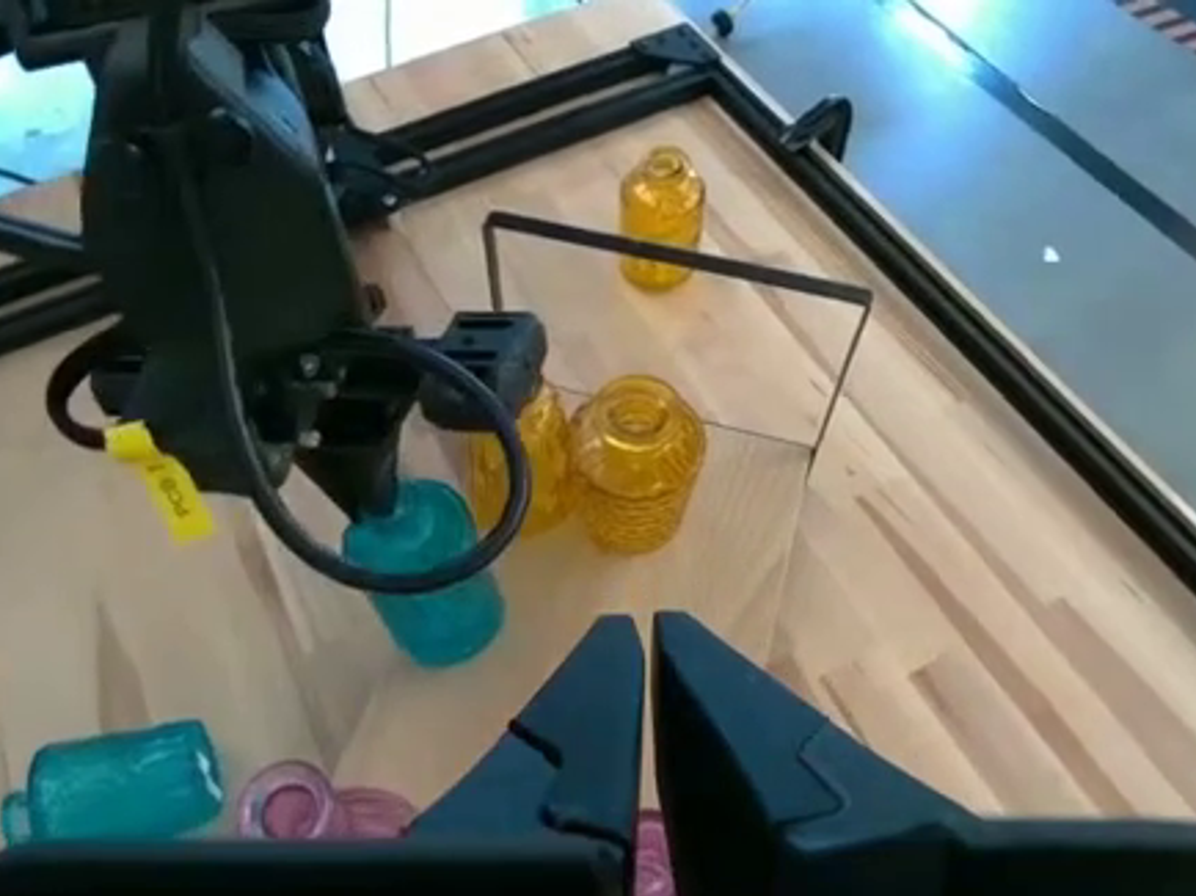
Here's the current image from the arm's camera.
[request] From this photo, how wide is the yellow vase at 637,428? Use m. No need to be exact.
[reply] approx. 0.06 m
